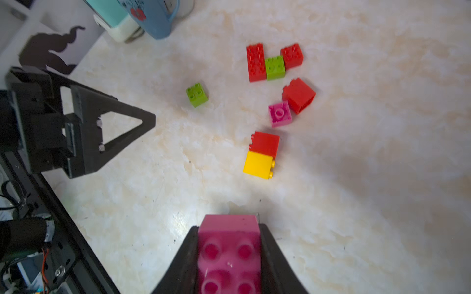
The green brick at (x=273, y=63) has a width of 0.032 m.
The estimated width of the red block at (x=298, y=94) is 0.043 m.
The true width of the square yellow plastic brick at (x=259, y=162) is 0.038 m.
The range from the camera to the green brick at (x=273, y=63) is 0.296 m.
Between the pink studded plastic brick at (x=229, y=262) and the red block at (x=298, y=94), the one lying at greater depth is the red block.
